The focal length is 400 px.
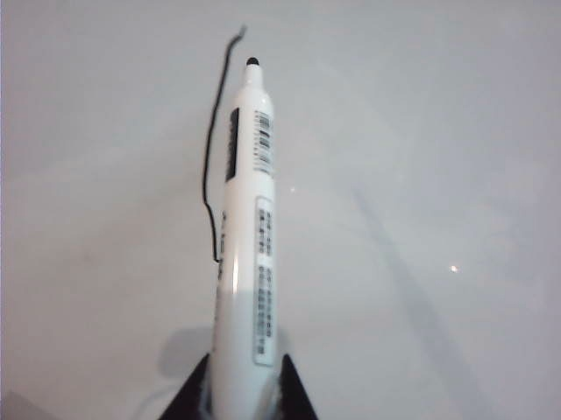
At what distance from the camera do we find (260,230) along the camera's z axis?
0.110m

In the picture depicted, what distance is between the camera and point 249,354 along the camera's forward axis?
94 mm

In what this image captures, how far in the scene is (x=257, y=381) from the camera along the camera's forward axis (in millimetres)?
90

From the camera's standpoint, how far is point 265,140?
12.5 centimetres

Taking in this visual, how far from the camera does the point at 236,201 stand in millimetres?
113

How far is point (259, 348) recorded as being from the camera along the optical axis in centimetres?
9.6

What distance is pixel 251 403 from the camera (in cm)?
8.5

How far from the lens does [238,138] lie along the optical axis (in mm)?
123
